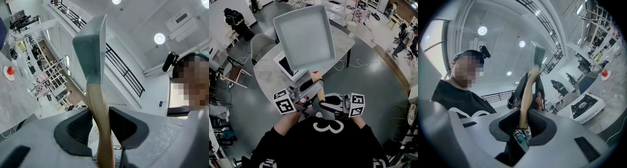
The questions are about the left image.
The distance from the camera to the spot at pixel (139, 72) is 3.6 m.
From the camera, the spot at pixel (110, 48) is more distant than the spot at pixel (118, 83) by 0.4 m.
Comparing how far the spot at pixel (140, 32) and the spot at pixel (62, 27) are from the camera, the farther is the spot at pixel (140, 32).
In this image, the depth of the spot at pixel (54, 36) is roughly 3.3 m.
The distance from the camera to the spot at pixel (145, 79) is 3.7 m.
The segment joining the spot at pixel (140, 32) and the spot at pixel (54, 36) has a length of 5.9 m.
